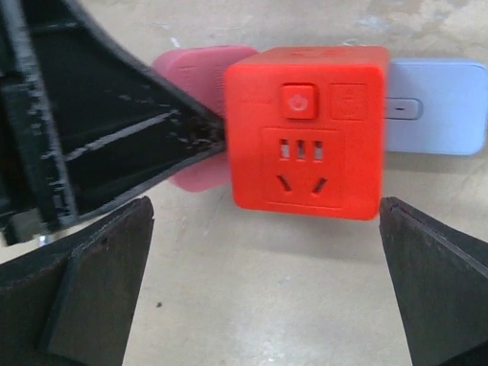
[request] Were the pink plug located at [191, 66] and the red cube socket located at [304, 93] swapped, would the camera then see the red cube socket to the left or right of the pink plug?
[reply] Left.
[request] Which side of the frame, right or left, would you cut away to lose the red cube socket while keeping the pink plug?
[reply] Right.
